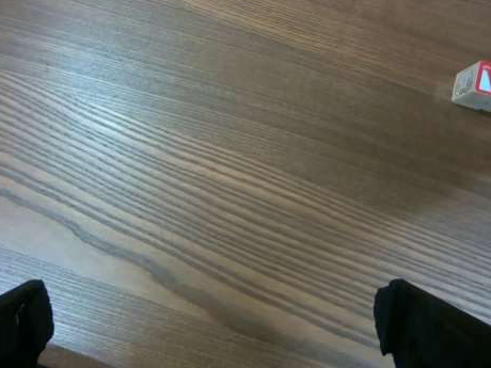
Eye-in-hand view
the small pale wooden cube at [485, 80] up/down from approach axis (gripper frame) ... 1.6 cm up
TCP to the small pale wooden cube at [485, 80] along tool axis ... 23.8 cm
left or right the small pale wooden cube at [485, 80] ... right
